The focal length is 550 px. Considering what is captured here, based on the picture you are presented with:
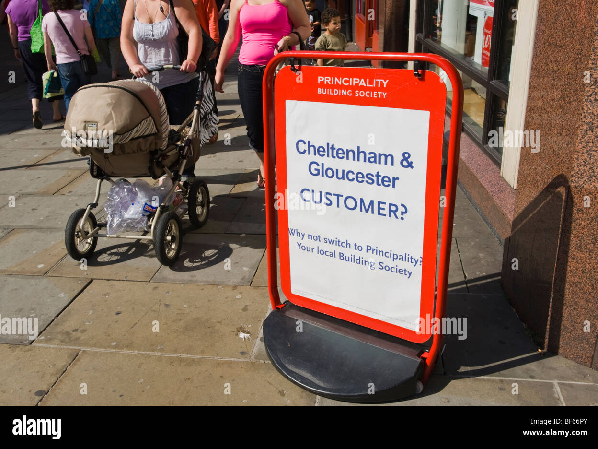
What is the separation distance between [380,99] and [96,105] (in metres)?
2.12

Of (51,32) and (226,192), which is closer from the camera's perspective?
(226,192)

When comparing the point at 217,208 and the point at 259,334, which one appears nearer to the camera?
the point at 259,334

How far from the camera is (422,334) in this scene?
9.80 feet

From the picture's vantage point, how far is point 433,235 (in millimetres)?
2770

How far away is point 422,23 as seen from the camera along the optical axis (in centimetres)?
858

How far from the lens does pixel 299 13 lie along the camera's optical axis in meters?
4.81

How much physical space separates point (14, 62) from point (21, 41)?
8699 mm

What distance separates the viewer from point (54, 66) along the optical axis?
792cm

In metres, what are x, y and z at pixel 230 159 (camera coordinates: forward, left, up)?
(6.93, 0.86, 0.81)

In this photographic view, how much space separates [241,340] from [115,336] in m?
0.83

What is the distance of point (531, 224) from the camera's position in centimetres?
337

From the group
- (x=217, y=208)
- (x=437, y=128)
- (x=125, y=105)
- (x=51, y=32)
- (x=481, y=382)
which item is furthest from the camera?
(x=51, y=32)

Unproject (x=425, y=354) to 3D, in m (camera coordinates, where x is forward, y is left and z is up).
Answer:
(3.04, -0.70, -0.72)

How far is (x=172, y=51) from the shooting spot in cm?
499

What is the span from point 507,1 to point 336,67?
3168mm

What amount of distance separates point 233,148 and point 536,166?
185 inches

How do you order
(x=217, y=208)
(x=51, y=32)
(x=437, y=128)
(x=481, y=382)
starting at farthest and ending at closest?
(x=51, y=32) → (x=217, y=208) → (x=481, y=382) → (x=437, y=128)

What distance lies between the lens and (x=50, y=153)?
7.58 metres

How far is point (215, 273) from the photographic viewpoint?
4.30 metres

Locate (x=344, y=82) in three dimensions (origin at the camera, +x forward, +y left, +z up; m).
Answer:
(2.79, -0.23, 0.72)

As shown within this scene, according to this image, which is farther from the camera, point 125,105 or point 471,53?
point 471,53
